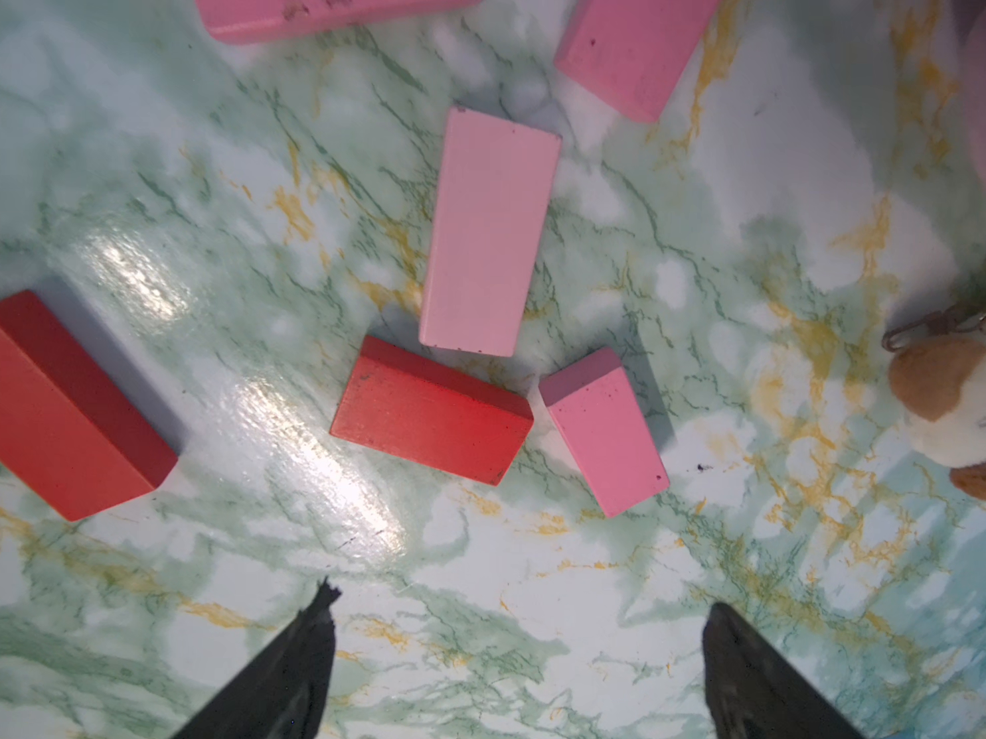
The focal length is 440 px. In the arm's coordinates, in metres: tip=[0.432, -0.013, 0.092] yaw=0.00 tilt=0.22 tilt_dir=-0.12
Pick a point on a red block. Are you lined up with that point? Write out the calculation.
Red block: at (417, 410)
Going straight down, the gripper lands at: (469, 442)
Error right in the image ~ -0.016 m
Error up in the image ~ 0.014 m
Image right, in the arm's axes = (cos(yaw), sin(yaw)) = (cos(0.00), sin(0.00)) = (1.000, 0.000)
Image up, in the arm's axes = (-sin(yaw), cos(yaw)) = (0.000, 1.000)
Move = error right * image right + error up * image up = -0.016 * (1.000, 0.000) + 0.014 * (0.000, 1.000) = (-0.016, 0.014) m
New position = tip + move = (0.432, -0.013) + (-0.016, 0.014) = (0.416, 0.001) m
Distance to move = sqrt((-0.016)**2 + 0.014**2) = 0.021 m
Lined up (within 0.02 m)? 0.021 >= 0.02, so no
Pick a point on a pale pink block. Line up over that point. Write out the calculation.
Pale pink block: at (500, 156)
Going straight down, the gripper lands at: (469, 442)
Error right in the image ~ 0.011 m
Error up in the image ~ 0.082 m
Image right, in the arm's axes = (cos(yaw), sin(yaw)) = (cos(0.00), sin(0.00)) = (1.000, 0.000)
Image up, in the arm's axes = (-sin(yaw), cos(yaw)) = (0.000, 1.000)
Move = error right * image right + error up * image up = 0.011 * (1.000, 0.000) + 0.082 * (0.000, 1.000) = (0.011, 0.082) m
New position = tip + move = (0.432, -0.013) + (0.011, 0.082) = (0.443, 0.069) m
Distance to move = sqrt(0.011**2 + 0.082**2) = 0.083 m
Lined up before moving (within 0.02 m)? 0.083 >= 0.02, so no
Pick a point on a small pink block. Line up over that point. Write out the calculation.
Small pink block: at (589, 399)
Going straight down, the gripper lands at: (469, 442)
Error right in the image ~ 0.041 m
Error up in the image ~ 0.012 m
Image right, in the arm's axes = (cos(yaw), sin(yaw)) = (cos(0.00), sin(0.00)) = (1.000, 0.000)
Image up, in the arm's axes = (-sin(yaw), cos(yaw)) = (0.000, 1.000)
Move = error right * image right + error up * image up = 0.041 * (1.000, 0.000) + 0.012 * (0.000, 1.000) = (0.041, 0.012) m
New position = tip + move = (0.432, -0.013) + (0.041, 0.012) = (0.473, -0.001) m
Distance to move = sqrt(0.041**2 + 0.012**2) = 0.043 m
Lined up before moving (within 0.02 m)? 0.043 >= 0.02, so no
